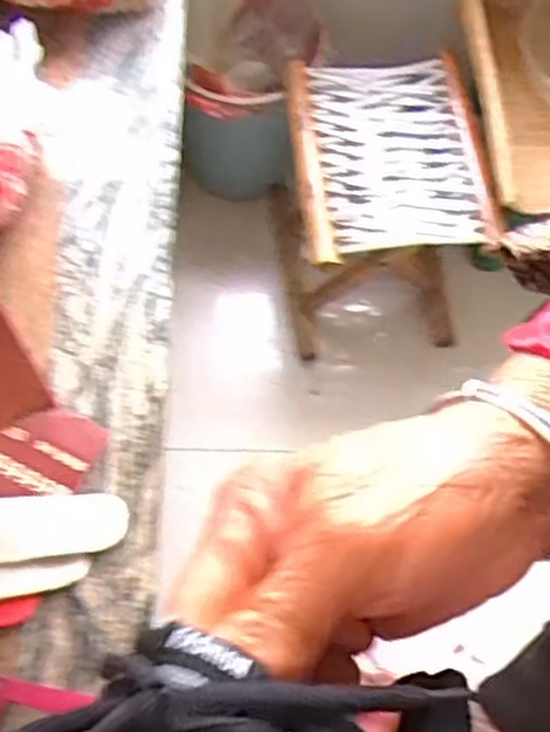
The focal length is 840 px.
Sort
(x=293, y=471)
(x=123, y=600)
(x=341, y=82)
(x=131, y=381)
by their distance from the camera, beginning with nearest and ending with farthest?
1. (x=293, y=471)
2. (x=123, y=600)
3. (x=131, y=381)
4. (x=341, y=82)

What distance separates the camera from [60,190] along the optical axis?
89.8cm

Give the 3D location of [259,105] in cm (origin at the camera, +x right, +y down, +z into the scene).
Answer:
(-2.2, -36.2, 119.0)

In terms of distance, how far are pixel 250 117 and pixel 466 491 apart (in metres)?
1.09

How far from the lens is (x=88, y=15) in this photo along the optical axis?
3.149 ft

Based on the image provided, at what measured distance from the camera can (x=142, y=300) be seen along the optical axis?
2.812 feet

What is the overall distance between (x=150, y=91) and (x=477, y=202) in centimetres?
44.9

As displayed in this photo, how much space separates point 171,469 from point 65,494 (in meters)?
0.52

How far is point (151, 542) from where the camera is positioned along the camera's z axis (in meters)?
0.76

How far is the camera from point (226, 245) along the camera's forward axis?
54.41 inches

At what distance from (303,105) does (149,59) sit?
278 mm

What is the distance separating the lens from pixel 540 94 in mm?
1214

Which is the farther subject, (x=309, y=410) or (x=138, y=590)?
(x=309, y=410)

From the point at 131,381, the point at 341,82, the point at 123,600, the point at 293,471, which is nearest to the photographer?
the point at 293,471

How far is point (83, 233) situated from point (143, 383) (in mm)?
184

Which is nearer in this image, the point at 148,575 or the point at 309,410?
the point at 148,575

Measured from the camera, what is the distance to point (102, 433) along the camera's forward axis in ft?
2.60

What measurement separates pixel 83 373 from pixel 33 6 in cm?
43.8

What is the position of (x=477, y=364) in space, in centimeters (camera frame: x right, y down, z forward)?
(33.6, -0.1, 141.0)

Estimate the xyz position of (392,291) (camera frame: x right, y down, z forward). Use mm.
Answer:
(201, -128, 1462)

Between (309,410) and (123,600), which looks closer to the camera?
(123,600)

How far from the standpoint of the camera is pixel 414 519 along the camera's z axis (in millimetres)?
207

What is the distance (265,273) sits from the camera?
1.41m
